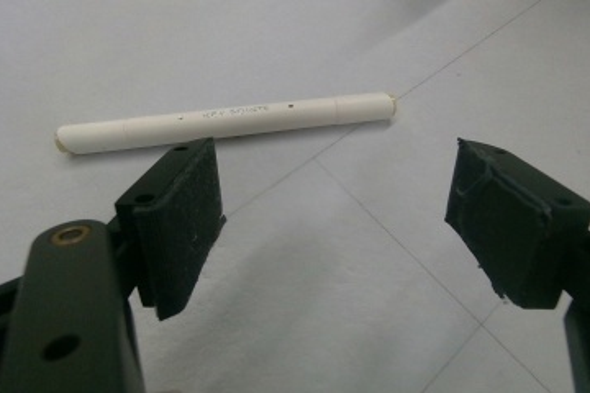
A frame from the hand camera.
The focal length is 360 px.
What's your best estimate of how long the white marker is, in centimeters? No need to be exact.
14 cm or so.

